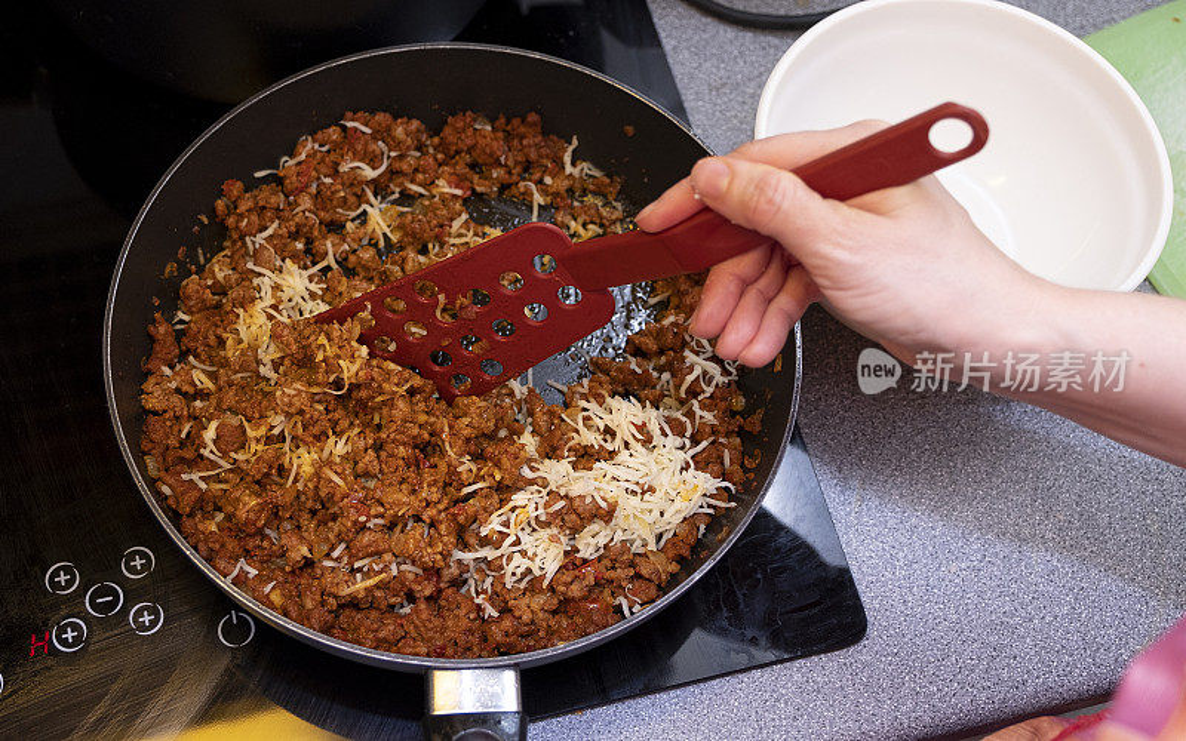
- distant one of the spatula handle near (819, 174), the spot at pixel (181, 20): The spot at pixel (181, 20)
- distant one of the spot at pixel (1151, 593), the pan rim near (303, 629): The spot at pixel (1151, 593)
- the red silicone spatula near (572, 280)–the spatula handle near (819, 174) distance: 13 cm
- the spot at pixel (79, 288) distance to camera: 61 cm
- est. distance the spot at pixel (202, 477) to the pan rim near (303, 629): 11 cm
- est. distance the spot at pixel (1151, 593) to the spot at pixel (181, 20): 50 cm
